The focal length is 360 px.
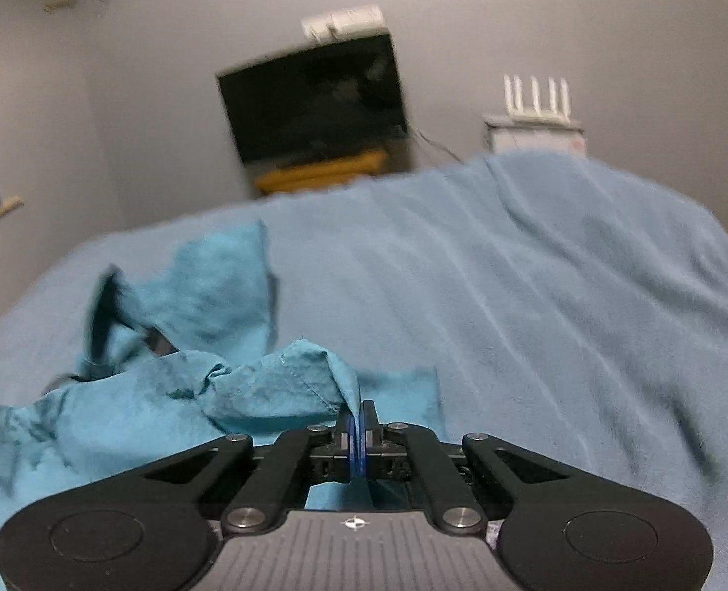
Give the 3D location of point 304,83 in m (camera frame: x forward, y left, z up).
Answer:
(1.446, 0.257, 0.952)

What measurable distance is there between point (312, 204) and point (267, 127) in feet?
3.72

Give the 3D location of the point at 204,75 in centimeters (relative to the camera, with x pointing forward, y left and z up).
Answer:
(165.5, 86.4, 124.2)

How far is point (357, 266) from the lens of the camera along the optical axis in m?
0.48

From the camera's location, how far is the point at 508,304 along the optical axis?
342 mm

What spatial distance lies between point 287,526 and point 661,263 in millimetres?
396

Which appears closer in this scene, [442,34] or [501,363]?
[501,363]

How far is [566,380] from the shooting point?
0.25 m

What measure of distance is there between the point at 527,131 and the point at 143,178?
2232mm

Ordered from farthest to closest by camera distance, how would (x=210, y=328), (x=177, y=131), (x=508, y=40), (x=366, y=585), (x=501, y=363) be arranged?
(x=177, y=131), (x=508, y=40), (x=210, y=328), (x=501, y=363), (x=366, y=585)

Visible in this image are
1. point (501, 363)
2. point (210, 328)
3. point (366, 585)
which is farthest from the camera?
point (210, 328)

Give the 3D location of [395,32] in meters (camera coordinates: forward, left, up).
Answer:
(1.400, -0.155, 1.227)

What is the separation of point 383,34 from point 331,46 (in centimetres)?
23.0

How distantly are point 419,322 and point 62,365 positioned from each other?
48.9 centimetres

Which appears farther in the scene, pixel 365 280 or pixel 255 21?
pixel 255 21

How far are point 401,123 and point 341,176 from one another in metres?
0.36

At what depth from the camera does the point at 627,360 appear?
9.20 inches

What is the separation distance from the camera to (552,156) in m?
0.60

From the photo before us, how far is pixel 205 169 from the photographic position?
1.94 meters

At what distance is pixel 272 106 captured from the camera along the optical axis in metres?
1.52

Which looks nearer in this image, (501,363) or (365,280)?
(501,363)

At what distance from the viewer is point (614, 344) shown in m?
0.25

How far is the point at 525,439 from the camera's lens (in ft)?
0.72
